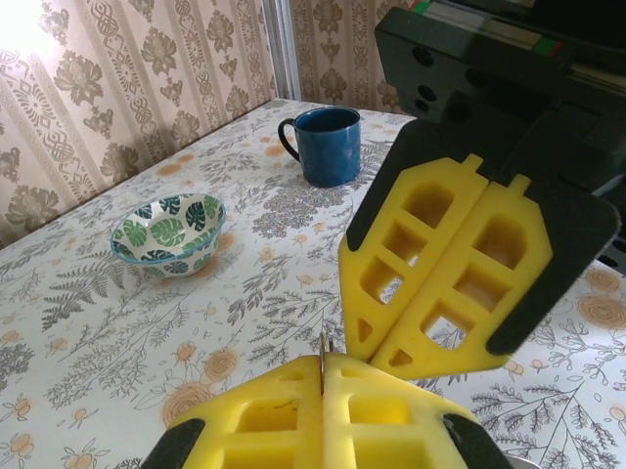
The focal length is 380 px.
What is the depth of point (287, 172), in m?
0.582
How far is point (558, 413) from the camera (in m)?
0.266
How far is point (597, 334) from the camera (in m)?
0.312
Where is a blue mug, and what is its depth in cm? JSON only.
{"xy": [327, 170], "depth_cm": 51.5}
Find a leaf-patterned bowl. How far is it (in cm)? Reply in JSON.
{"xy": [168, 236], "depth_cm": 45.4}
